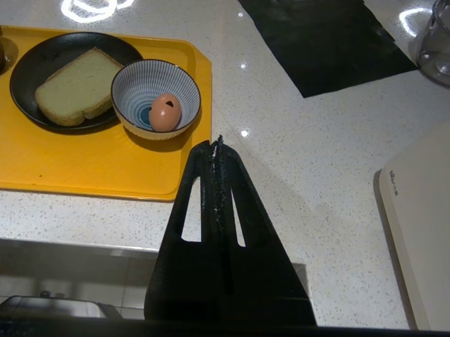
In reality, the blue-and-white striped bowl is four inches wide.
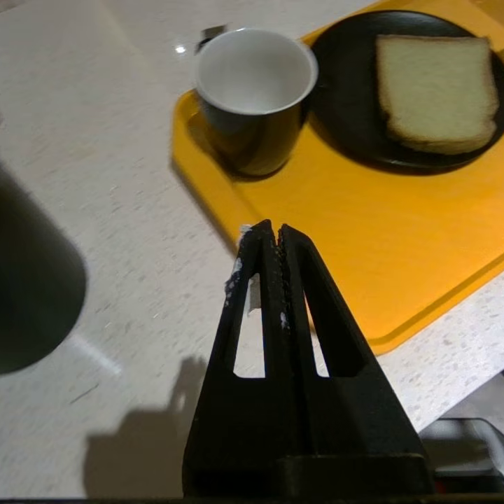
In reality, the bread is four inches wide.
